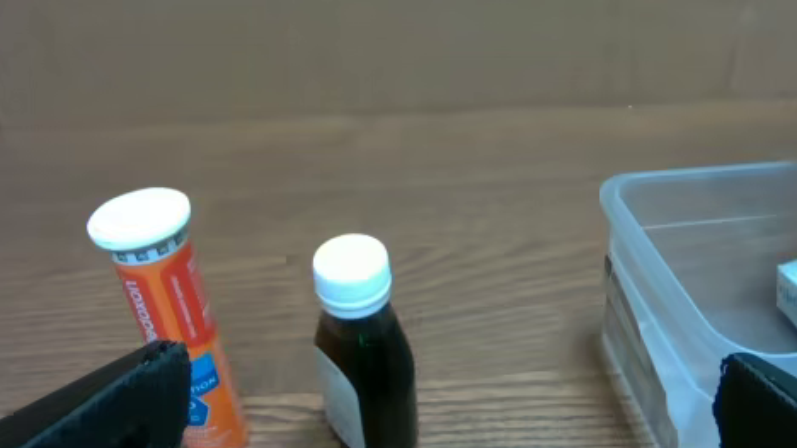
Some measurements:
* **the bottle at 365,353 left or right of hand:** left
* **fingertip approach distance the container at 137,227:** 9.6 cm
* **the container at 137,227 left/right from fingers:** left: 11.1 cm
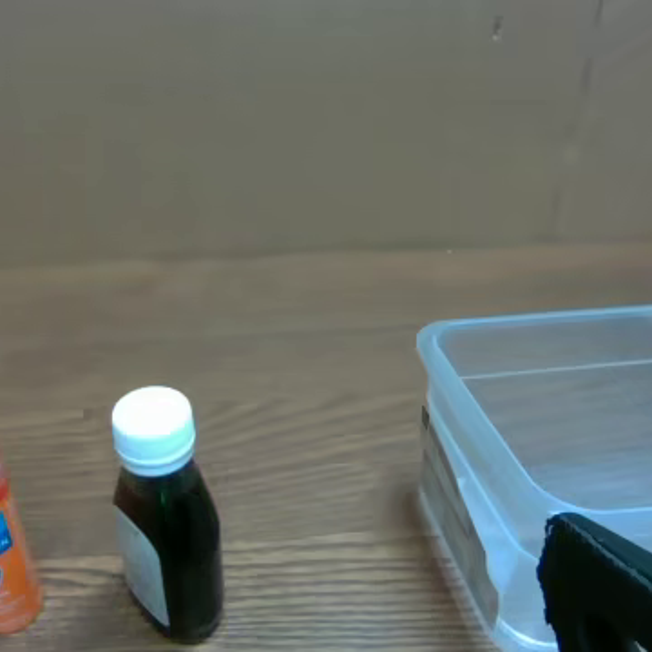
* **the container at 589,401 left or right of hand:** right
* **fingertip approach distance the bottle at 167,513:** 9.6 cm
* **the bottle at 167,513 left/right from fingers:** left: 3.4 cm
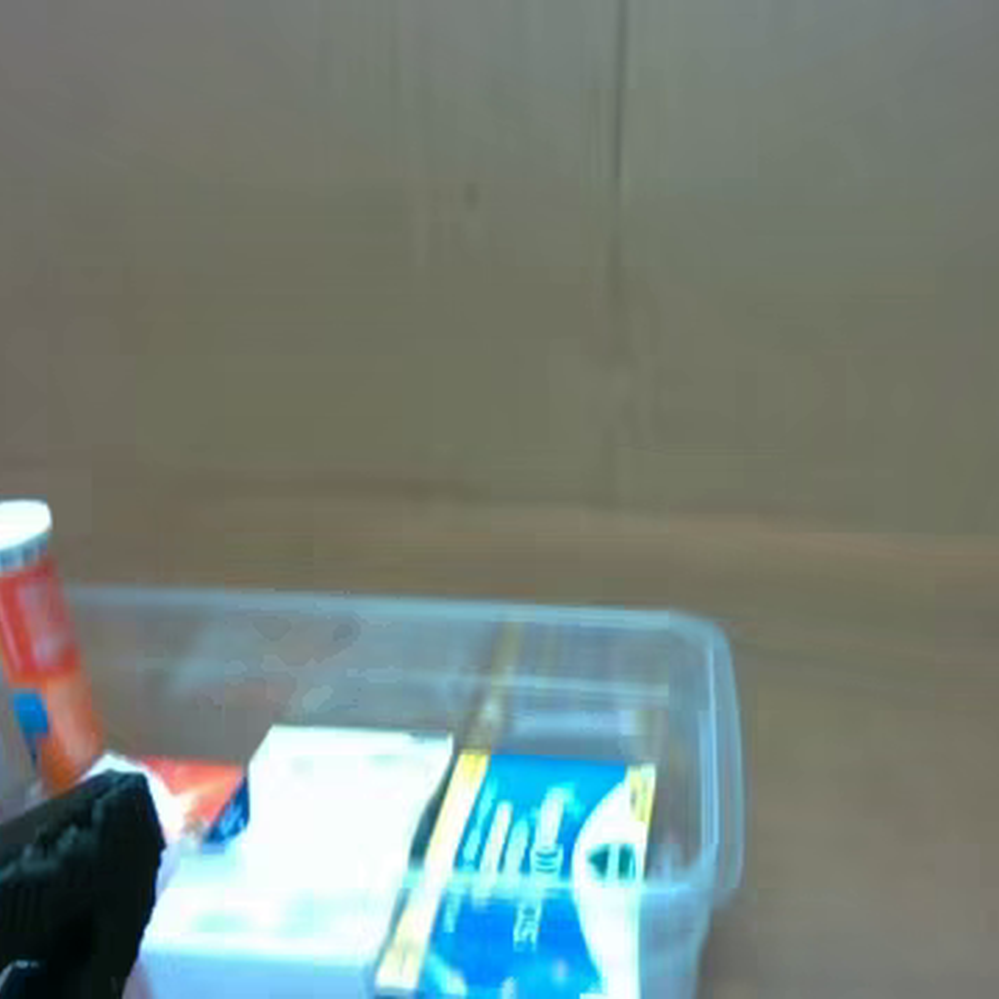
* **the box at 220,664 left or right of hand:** left
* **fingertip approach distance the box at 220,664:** 23.7 cm
